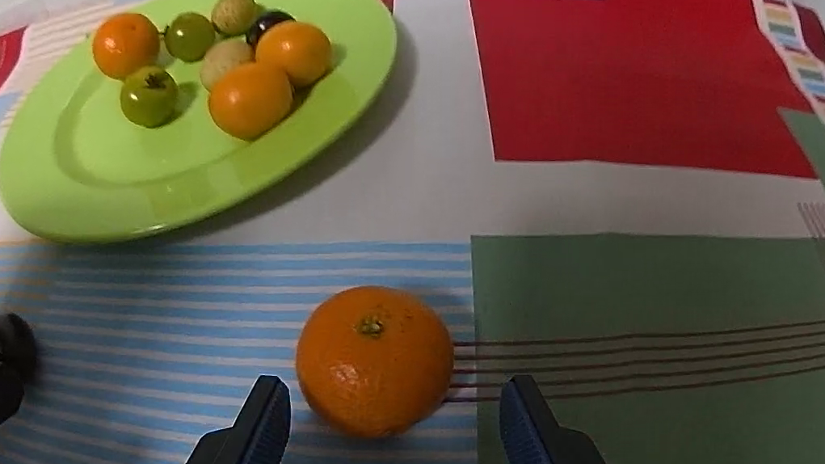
[request] Knock the green fruit @ x=151, y=89 into the big orange @ x=376, y=352: which way does the big orange @ x=376, y=352 go on camera, left or right?
(A) left (B) right
[reply] B
[request] Does nudging the big orange @ x=376, y=352 toward the left edge of the picture mean closing in on the green fruit @ x=151, y=89 sideways?
(A) no (B) yes
[reply] B
[request] With y measured upward from the image's bottom edge, which of the big orange @ x=376, y=352 or the green fruit @ x=151, y=89 comes first when sorting by y ascending?
(A) the green fruit (B) the big orange
[reply] B
[request] With view-space z negative in front of the camera, would the green fruit @ x=151, y=89 or the big orange @ x=376, y=352 have a z of smaller magnitude? Pick the big orange @ x=376, y=352 or the green fruit @ x=151, y=89.
(A) the big orange (B) the green fruit
[reply] A
